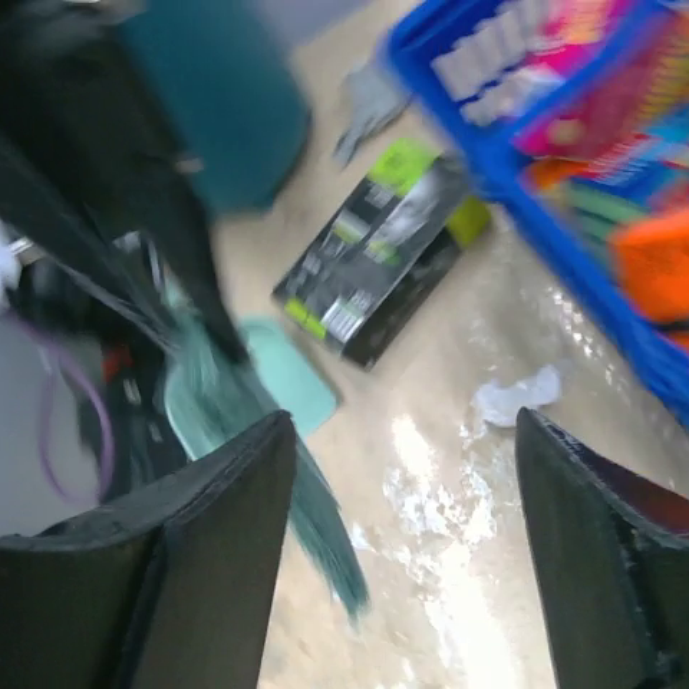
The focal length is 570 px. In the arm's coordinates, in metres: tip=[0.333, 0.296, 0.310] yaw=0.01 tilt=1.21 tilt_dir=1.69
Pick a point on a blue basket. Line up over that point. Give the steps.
Blue basket: at (454, 50)
Spot straight below the gripper: (525, 497)
Error right in the picture ~ -0.008 m
Error up in the picture ~ 0.249 m
Picture right, in the arm's axes = (cos(yaw), sin(yaw)) = (cos(0.01), sin(0.01)) = (1.000, 0.010)
Picture up, in the arm's axes = (-sin(yaw), cos(yaw)) = (-0.010, 1.000)
Move = error right * picture right + error up * picture up = -0.008 * (1.000, 0.010) + 0.249 * (-0.010, 1.000) = (-0.010, 0.249) m
Target = tip + move = (0.333, 0.296) + (-0.010, 0.249) = (0.323, 0.545) m
Distance to move = sqrt((-0.010)**2 + 0.249**2) = 0.249 m
Lined up already (within 0.02 m)? 0.249 >= 0.02, so no
